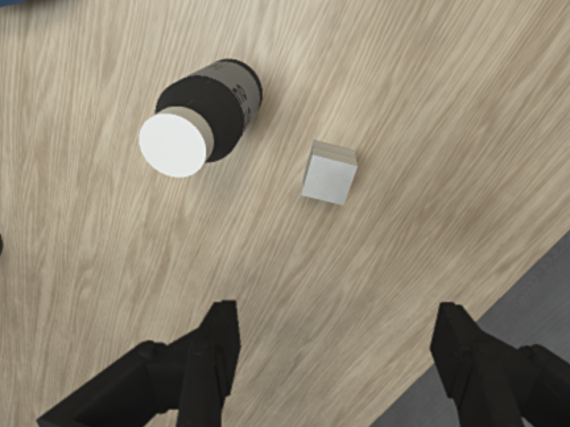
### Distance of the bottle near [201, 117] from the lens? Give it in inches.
Its depth is about 7in.

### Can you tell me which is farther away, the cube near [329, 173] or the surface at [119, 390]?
the cube near [329, 173]

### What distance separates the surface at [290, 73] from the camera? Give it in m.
Looks like 0.26m.

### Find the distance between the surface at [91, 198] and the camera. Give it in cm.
That's 33cm.

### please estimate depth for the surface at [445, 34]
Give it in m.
I'd estimate 0.23m.

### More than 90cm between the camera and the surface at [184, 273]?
No.

